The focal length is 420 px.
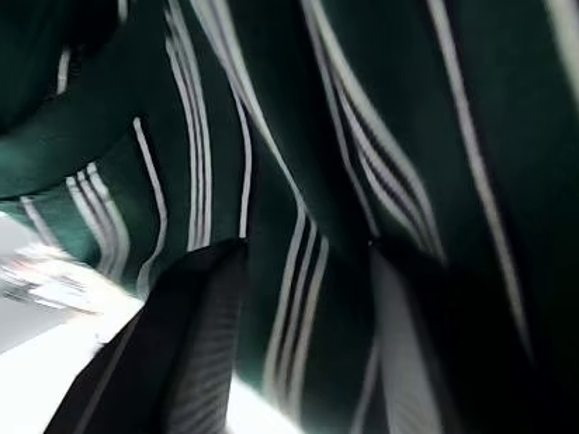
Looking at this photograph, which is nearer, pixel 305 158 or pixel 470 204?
pixel 470 204

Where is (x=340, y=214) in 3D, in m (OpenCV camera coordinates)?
(0.011, -0.001, 0.093)

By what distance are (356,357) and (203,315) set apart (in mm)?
44

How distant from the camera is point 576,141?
5.5 cm

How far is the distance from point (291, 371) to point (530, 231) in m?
0.068

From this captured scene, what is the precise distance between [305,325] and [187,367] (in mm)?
47

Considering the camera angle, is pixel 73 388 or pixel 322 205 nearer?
pixel 73 388

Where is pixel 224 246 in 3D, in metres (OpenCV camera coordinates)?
(-0.014, 0.006, 0.092)

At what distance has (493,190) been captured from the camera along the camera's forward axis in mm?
65

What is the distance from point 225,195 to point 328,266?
0.042 meters

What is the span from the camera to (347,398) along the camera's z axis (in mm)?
100

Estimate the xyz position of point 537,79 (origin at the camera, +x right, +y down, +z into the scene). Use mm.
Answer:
(33, -18, 56)

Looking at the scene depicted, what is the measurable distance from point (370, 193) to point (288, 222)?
0.084 ft

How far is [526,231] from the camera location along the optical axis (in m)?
0.063

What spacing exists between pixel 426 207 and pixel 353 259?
23mm

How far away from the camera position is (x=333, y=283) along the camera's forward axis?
0.322 ft

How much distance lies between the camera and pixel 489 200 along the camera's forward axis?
2.58 inches

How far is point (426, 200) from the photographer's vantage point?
0.076 meters

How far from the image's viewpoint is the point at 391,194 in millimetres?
83

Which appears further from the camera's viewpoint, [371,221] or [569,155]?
[371,221]

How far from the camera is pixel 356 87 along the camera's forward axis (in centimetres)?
8.0
